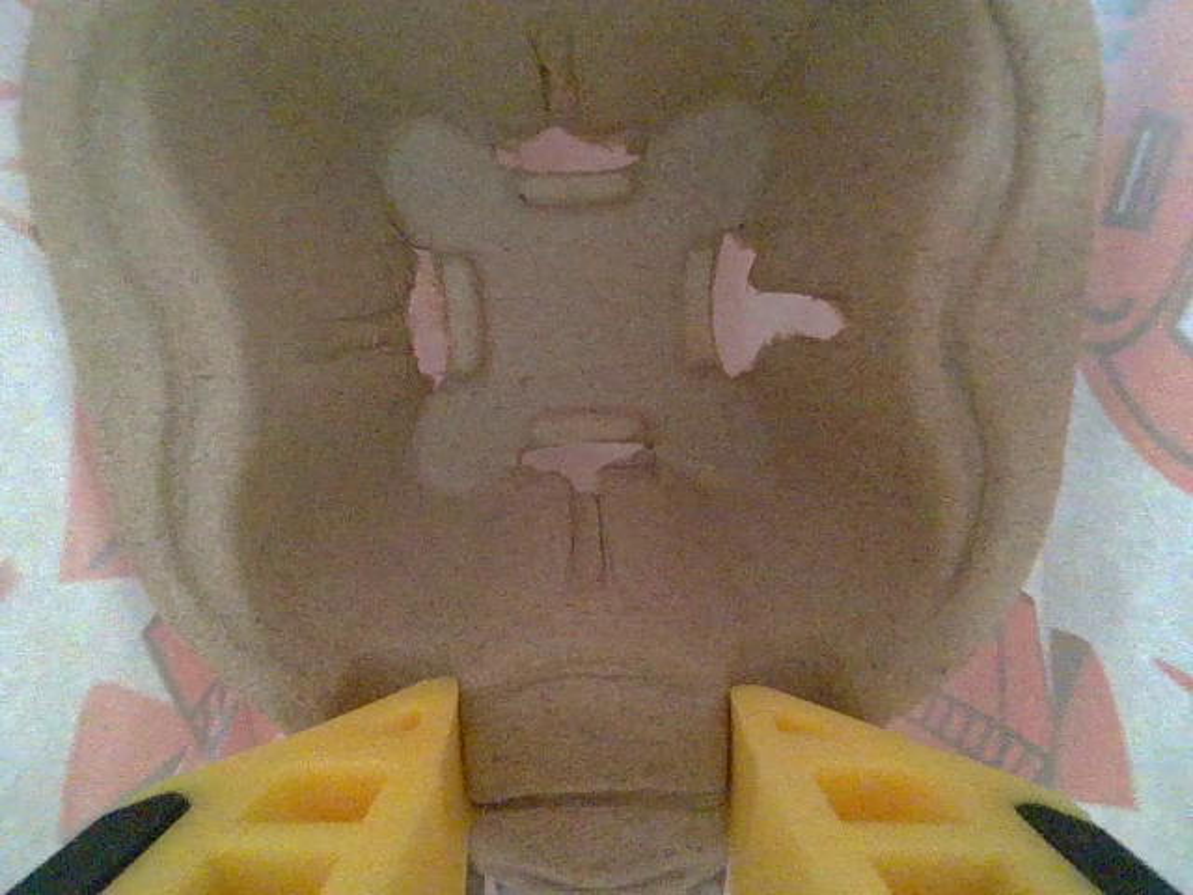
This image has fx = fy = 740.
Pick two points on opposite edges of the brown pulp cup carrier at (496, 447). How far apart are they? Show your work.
Physical size ≈ 10.7 cm
Endpoints: (97, 447), (1063, 447)
Apparent size = 1063 - 97 = 966 px
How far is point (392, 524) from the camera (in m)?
0.105
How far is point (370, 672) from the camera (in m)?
0.090
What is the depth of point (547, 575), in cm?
9.8
